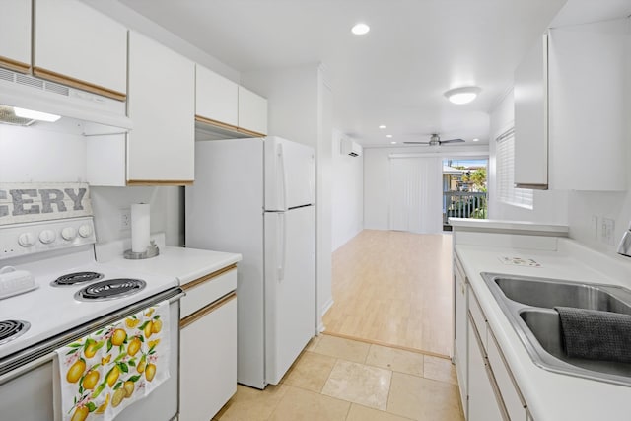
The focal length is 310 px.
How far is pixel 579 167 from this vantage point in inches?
56.2

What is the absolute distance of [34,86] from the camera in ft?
3.95

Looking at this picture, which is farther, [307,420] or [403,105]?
[403,105]

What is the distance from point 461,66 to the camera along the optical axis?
9.52 ft

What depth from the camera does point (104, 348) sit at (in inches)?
43.6

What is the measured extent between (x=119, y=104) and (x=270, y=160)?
844mm

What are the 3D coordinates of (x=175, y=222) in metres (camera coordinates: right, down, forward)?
(-1.06, 0.09, 2.31)

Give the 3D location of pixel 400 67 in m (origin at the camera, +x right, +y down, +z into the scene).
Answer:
(0.81, -1.36, 2.91)

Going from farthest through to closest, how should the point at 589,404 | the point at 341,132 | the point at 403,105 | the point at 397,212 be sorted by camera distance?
the point at 397,212 > the point at 341,132 > the point at 403,105 > the point at 589,404

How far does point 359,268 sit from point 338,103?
2.57 metres

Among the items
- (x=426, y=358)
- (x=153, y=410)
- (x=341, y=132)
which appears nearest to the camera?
(x=153, y=410)

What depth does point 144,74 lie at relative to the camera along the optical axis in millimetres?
1625

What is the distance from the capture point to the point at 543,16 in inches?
80.1

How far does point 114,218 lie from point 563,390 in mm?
2162

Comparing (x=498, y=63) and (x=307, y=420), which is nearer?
(x=307, y=420)

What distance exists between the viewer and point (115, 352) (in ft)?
3.77

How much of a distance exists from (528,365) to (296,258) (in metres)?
1.65

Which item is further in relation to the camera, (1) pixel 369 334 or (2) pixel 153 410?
(1) pixel 369 334

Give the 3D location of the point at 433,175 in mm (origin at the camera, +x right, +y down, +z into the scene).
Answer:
(3159, -952, 8211)

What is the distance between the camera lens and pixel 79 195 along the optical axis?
1.66m

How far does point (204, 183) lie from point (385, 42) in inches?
68.9

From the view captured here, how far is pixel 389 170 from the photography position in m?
8.59

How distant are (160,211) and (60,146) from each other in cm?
72
